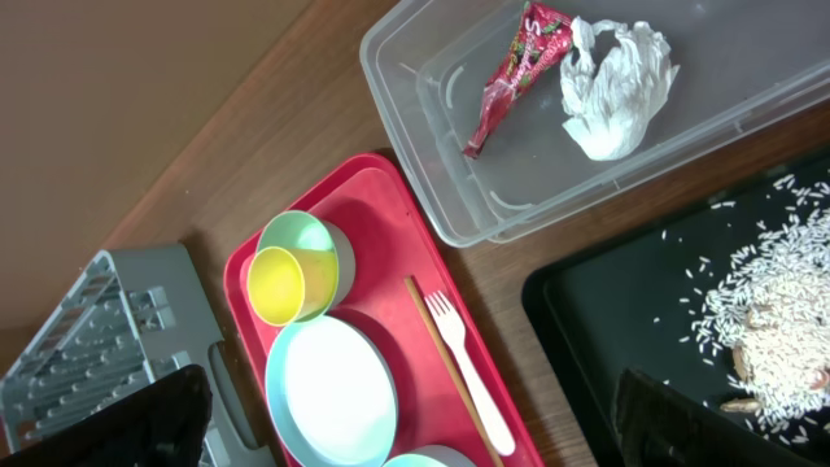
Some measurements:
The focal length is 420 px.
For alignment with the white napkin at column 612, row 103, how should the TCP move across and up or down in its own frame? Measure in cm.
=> 14.2 centimetres to the right and 3.1 centimetres up.
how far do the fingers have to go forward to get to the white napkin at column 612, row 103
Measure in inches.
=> About 9.4 inches.
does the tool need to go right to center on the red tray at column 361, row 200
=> No.
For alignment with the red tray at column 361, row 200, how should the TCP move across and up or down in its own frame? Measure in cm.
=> 5.6 centimetres to the left and 8.6 centimetres down.
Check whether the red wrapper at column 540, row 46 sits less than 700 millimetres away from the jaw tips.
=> Yes.
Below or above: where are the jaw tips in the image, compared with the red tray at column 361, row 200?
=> Below.
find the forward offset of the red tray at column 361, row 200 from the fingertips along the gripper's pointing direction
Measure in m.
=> About 0.356 metres.
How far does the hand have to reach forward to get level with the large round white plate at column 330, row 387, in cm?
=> About 29.0 centimetres.
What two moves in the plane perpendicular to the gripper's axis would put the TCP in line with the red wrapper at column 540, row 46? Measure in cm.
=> 10.4 centimetres to the right and 6.8 centimetres up.
